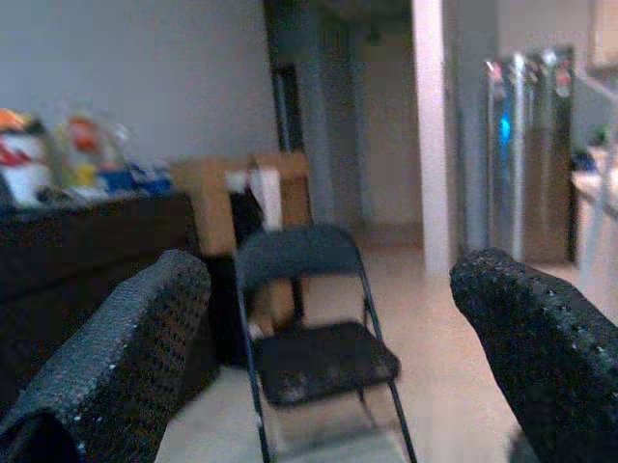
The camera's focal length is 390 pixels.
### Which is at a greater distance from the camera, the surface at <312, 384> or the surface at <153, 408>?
The surface at <312, 384>

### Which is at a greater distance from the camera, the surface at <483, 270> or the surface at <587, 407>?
The surface at <483, 270>

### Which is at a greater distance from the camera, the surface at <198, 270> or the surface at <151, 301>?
The surface at <198, 270>

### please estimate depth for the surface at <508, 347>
7.9 cm

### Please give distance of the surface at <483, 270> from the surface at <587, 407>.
3.4 cm

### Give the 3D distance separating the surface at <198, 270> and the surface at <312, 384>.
90.1 cm

